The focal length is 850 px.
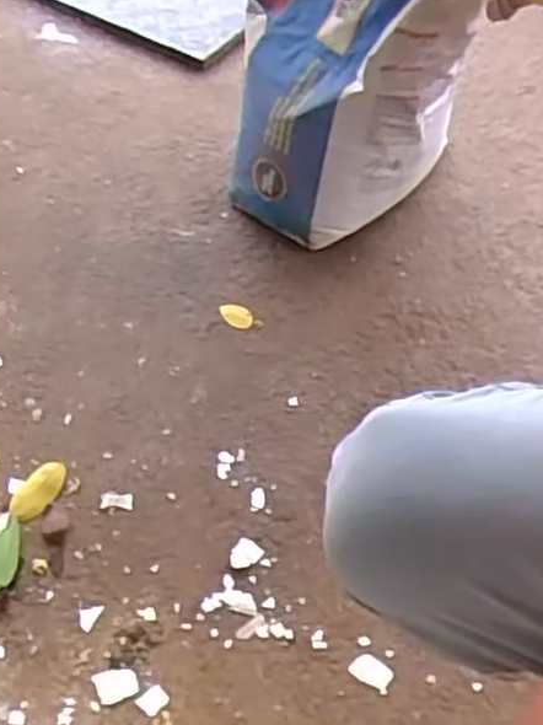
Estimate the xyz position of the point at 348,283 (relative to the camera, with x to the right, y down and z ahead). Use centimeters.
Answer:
(7.7, -8.0, 85.7)

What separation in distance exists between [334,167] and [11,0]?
601mm

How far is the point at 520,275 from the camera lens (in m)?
0.866

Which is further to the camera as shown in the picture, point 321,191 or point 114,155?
point 114,155

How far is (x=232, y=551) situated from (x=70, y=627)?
0.454 ft

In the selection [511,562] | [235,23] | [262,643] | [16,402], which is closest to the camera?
[511,562]

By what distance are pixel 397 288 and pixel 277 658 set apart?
1.252 ft

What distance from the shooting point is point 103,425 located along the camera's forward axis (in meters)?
0.759

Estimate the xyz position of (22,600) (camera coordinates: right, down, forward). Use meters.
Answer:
(-0.196, 0.187, 0.667)

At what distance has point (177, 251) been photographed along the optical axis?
87.7cm

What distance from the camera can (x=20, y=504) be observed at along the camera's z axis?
27.70 inches

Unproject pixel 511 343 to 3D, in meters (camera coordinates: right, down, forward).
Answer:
(0.229, -0.018, 0.818)

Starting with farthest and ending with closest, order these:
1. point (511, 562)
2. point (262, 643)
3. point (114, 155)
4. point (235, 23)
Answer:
point (235, 23)
point (114, 155)
point (262, 643)
point (511, 562)

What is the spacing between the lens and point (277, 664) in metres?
0.641

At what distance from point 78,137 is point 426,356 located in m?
0.478

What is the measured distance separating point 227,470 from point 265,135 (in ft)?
1.083

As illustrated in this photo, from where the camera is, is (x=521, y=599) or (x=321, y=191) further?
(x=321, y=191)

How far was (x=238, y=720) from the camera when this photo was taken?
2.032 ft

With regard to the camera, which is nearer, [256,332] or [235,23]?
[256,332]

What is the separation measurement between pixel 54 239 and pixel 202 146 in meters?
0.211

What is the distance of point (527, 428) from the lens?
385mm

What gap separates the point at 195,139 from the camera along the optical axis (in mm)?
980

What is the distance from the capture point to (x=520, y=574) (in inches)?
14.37
